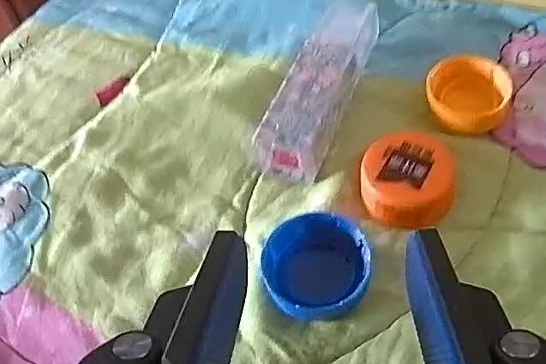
[request] If I add a logo on one half, which half makes it overlap the open orange cap located at (x=468, y=95), left or right?
[reply] right
[request] Suppose the open orange cap located at (x=468, y=95) gets packed so it sits right over the blue cap located at (x=317, y=265). In the photo, does the open orange cap located at (x=468, y=95) move right or left?
[reply] left
[request] From the camera's viewpoint, should the blue cap located at (x=317, y=265) be moved left or right to close the sideways gap to the labelled orange cap located at (x=407, y=179)?
[reply] right
